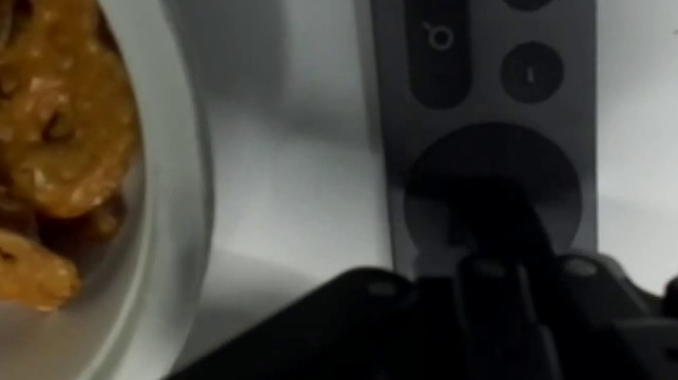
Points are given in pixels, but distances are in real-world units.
d(the spot at column 90, row 98, the spot at column 413, row 273) = 0.079 meters
the spot at column 425, row 196 depth from viewpoint = 0.170 meters
nearer item, the spot at column 90, row 98 vs the spot at column 264, row 245 = the spot at column 90, row 98
the spot at column 413, row 273 distance to camera = 0.176 meters
sensor-to-spot at column 588, row 94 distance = 0.161 meters
depth to the spot at column 362, row 160 = 0.180 meters
